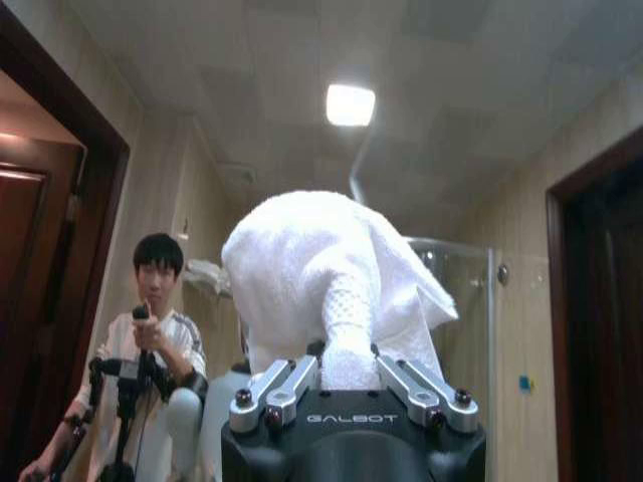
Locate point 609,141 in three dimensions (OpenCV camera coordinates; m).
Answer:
(1.146, -0.310, 1.312)

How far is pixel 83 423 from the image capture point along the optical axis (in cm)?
123.1

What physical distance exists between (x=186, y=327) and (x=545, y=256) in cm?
171.8

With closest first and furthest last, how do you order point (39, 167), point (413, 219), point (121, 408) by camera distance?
point (121, 408) → point (39, 167) → point (413, 219)

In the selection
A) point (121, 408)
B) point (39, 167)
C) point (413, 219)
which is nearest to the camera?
point (121, 408)

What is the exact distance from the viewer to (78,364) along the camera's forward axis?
151.9 cm

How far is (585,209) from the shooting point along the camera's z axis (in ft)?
4.749

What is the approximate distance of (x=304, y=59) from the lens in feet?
4.837

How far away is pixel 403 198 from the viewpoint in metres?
2.357

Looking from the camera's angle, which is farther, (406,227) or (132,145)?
(406,227)

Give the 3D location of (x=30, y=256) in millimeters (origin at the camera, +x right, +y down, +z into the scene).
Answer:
(-1403, 47, 1545)

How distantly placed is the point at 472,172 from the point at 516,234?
14.76 inches

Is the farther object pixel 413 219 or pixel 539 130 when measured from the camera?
pixel 413 219

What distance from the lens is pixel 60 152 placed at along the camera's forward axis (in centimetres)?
164.6

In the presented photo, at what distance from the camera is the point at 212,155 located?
2.184 meters

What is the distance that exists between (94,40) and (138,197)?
58.5 cm

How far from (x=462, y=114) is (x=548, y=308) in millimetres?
807

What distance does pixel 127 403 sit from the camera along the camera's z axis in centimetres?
120.8

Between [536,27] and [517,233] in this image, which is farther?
[517,233]

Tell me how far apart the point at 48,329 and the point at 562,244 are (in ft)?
7.827

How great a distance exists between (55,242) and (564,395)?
7.745 ft

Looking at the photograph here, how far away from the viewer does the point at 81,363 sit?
60.01 inches

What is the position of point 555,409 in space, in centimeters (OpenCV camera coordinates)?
(100.0, 54.0, 140.8)
